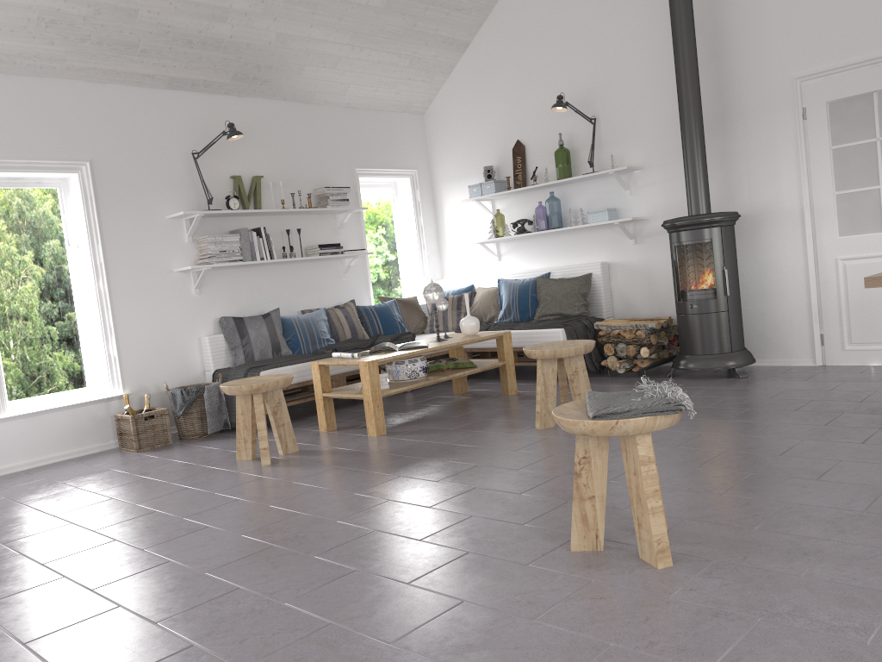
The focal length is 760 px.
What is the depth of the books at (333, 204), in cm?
689.3
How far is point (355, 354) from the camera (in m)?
5.237
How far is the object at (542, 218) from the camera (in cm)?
689.6
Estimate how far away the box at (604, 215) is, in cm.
649.7
